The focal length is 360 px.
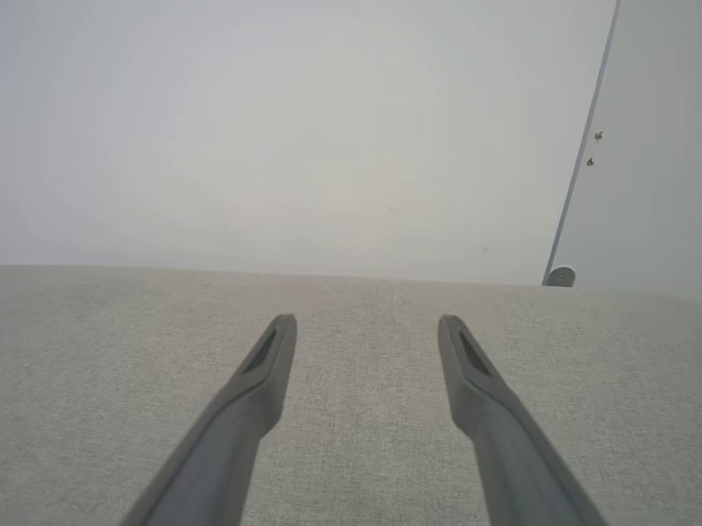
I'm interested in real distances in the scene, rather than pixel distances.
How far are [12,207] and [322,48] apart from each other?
62.3 cm

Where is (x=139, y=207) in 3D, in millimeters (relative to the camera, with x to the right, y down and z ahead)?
(-352, -93, 608)

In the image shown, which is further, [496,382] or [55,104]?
[55,104]

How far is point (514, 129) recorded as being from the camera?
0.475m

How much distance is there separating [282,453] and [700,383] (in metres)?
0.309

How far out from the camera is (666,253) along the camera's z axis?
21.91 inches

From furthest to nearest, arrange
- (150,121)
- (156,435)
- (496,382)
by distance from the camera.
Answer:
(150,121), (156,435), (496,382)

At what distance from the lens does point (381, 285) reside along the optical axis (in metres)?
0.386

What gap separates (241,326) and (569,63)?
486mm

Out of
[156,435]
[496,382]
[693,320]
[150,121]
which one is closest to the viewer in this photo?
[496,382]

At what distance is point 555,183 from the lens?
0.502m

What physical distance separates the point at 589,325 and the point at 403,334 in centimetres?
17.1

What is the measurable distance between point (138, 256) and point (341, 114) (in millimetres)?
446

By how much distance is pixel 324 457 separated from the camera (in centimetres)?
21.6

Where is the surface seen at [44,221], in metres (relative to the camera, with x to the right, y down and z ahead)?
(-0.547, -0.074, 0.649)

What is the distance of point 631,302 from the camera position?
35.2cm

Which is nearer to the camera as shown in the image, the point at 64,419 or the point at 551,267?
the point at 64,419

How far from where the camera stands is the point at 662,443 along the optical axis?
21.6 cm

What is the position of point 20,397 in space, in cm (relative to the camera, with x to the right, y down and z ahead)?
(-24.6, 10.1, 26.8)

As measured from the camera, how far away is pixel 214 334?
32.1 centimetres

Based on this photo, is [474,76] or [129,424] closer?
[129,424]

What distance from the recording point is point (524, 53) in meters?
0.430

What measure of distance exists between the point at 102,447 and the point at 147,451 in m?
0.031
